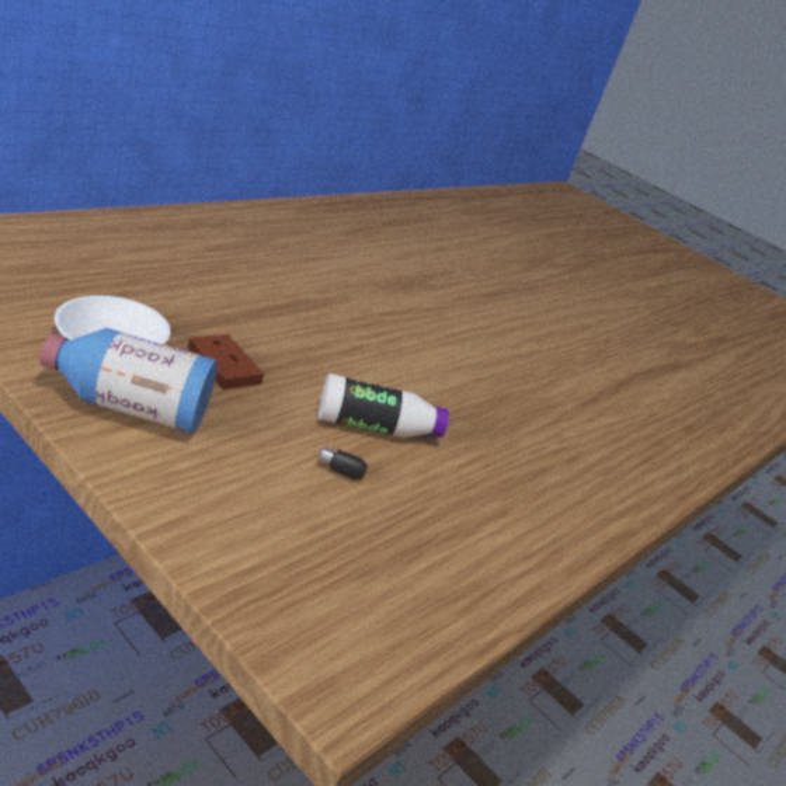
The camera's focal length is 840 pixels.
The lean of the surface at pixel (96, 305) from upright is 36°.
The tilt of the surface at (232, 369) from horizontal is 1°.
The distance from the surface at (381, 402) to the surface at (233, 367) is 0.15 m.
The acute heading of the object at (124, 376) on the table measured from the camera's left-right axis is 6°.
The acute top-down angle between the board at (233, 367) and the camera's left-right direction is 52°.
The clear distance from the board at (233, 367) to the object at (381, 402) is 0.06 m.
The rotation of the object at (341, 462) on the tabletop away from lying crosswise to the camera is 15°.
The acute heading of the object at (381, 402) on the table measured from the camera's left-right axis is 2°.
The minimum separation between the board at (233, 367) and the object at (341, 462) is 0.12 m.
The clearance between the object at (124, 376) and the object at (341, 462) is 0.11 m.
